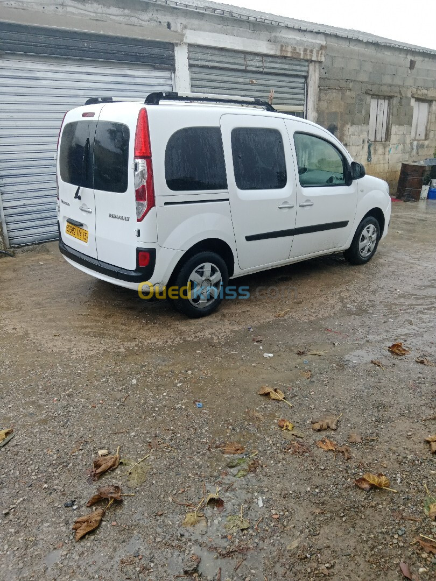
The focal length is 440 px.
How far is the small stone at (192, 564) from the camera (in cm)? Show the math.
Edge pixels: (193, 554), (193, 574)
Real size ≈ 9.1 cm
Apparent size = 574 - 554 = 20 px
Depth = focal length · real size / apparent size = 440 · 9.1 / 20 = 200.2 cm
